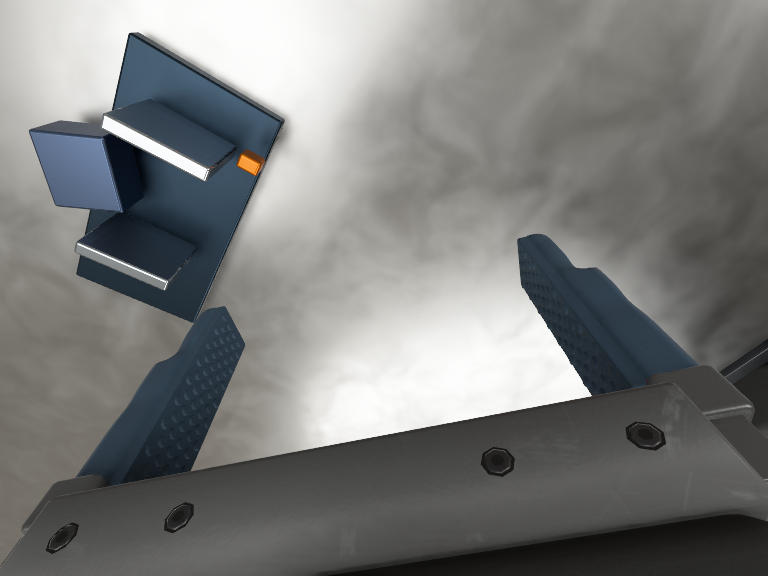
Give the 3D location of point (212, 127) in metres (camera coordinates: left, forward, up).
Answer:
(0.115, 0.272, 0.108)

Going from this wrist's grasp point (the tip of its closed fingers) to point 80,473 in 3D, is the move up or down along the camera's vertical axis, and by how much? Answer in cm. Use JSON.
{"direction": "down", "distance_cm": 4.1}

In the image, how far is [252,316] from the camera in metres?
0.374

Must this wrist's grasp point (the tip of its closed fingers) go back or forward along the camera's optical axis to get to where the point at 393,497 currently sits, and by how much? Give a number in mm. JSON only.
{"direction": "back", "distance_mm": 96}

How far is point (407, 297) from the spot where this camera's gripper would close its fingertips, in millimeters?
209

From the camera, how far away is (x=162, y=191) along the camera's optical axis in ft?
0.971

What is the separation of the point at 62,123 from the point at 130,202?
0.060m

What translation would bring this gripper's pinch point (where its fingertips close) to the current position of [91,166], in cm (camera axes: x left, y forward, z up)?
(18.1, 10.2, 8.0)

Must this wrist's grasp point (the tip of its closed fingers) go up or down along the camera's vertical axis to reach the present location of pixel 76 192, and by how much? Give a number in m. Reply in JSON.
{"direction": "up", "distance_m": 0.065}

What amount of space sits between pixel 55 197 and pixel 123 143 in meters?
0.058

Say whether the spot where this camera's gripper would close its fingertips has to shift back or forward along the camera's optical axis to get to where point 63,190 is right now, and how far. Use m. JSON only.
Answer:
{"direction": "forward", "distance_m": 0.110}

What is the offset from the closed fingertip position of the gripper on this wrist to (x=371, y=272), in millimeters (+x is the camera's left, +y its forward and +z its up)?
(6, 193, 16)

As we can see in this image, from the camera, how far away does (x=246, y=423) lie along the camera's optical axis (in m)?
0.457

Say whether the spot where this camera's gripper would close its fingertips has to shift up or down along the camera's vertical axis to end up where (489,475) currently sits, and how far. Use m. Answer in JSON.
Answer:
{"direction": "down", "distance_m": 0.024}

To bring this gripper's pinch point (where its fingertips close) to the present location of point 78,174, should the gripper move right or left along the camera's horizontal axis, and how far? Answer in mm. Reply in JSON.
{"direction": "left", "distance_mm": 191}

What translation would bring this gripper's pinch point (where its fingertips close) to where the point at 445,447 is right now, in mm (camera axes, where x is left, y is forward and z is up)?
(-14, -92, -22)

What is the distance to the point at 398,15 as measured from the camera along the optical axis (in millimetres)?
247

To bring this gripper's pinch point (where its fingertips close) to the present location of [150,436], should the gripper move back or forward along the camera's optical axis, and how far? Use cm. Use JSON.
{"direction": "back", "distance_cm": 5.2}

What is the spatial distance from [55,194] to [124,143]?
5.6cm

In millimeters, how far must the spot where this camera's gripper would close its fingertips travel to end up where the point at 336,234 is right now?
183
